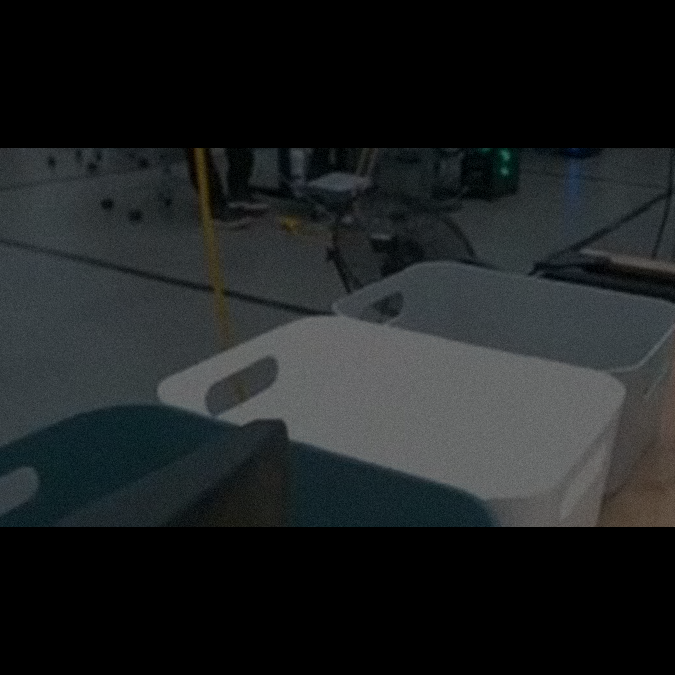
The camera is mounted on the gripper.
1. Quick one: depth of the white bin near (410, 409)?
About 0.45 metres
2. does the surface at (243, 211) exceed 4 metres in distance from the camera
Yes
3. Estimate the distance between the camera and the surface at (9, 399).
About 2.61 metres
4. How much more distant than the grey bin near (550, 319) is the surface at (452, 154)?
About 4.62 metres
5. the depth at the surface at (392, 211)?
About 2.93 metres
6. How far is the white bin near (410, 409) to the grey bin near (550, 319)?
About 0.16 metres
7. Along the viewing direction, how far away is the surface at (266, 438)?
About 0.10 metres
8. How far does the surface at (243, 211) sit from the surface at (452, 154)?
About 1.35 metres
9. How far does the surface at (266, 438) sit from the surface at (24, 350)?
About 3.01 metres
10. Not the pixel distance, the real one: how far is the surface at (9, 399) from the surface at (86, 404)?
About 0.23 metres
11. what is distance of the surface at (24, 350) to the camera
About 2.95 metres
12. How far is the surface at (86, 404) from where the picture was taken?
About 2.55 metres
